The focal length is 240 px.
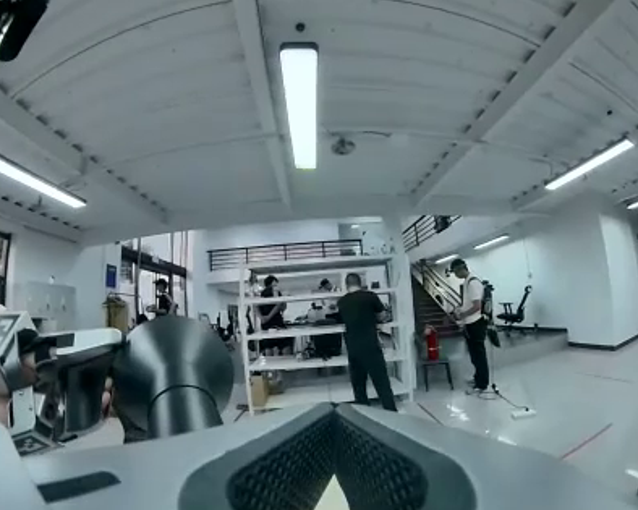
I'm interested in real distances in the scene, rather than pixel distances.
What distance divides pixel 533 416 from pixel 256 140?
152.15 inches

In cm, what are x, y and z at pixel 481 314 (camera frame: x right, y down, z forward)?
(199.2, 69.9, 258.2)

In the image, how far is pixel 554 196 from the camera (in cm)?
331.6

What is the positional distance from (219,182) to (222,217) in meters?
0.78

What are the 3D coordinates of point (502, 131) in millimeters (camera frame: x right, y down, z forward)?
(1950, -1394, 2160)

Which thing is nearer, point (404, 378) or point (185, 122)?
point (185, 122)

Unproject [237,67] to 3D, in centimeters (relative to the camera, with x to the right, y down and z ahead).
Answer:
(-57.7, -131.9, 149.7)

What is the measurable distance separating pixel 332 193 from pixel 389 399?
9.241 ft

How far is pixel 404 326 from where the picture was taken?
3.04 m

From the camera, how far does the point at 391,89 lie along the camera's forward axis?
1.79 meters

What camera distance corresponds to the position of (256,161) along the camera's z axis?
8.745ft

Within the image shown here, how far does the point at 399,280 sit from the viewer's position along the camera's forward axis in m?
3.15

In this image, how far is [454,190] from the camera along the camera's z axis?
3.52 meters

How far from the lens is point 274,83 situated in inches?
65.66

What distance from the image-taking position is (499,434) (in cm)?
148.4

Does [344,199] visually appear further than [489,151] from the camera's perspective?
Yes

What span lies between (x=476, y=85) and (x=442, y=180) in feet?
4.44

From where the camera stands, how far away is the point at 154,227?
3.58m

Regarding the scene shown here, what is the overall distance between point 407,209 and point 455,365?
8.138 ft

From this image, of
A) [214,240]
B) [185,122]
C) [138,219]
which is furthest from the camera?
[214,240]

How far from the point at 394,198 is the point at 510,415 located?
3264 mm

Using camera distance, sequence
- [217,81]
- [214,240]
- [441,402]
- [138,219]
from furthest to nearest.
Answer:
[214,240] > [138,219] > [441,402] > [217,81]
